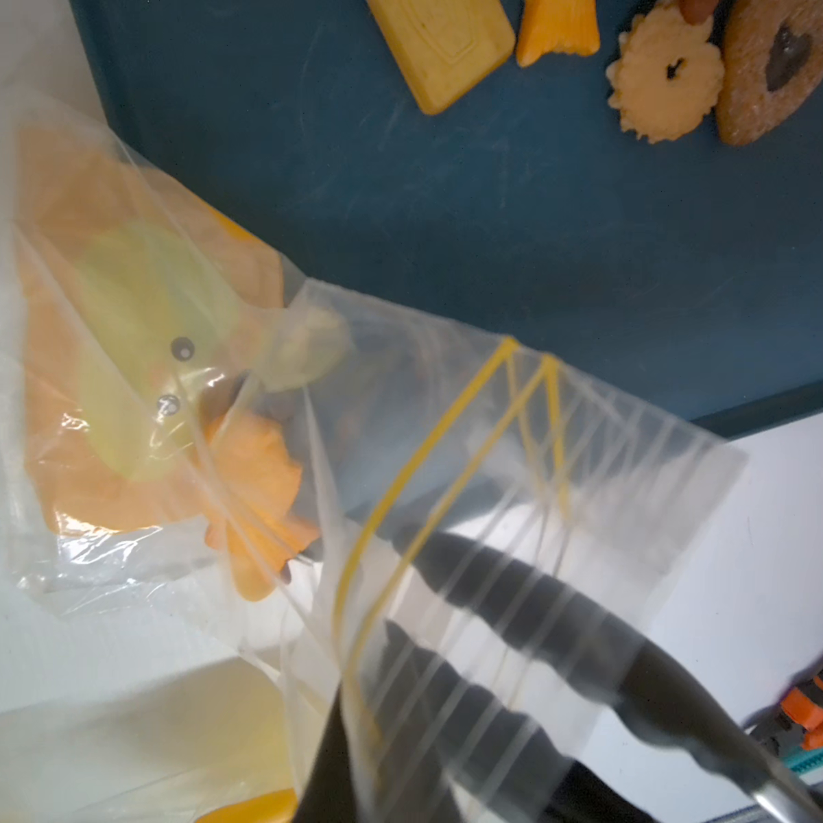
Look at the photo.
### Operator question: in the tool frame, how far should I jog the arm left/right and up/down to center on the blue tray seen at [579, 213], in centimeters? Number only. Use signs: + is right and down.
[7.8, -7.1]

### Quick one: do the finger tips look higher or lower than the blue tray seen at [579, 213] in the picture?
lower

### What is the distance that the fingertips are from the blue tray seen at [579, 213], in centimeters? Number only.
16.6

